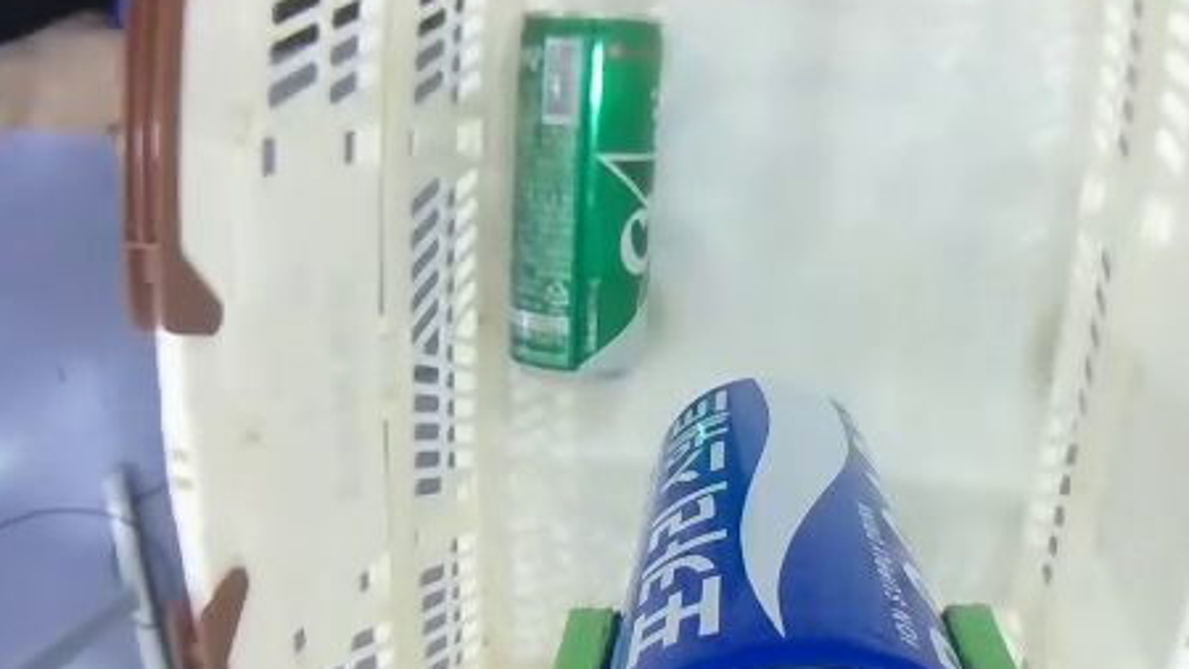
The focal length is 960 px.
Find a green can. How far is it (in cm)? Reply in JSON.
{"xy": [587, 70], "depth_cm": 30.7}
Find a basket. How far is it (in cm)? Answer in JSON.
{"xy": [1010, 17], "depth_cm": 32.5}
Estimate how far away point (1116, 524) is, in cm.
24.5
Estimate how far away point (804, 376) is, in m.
0.378
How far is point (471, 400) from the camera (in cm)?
39.2
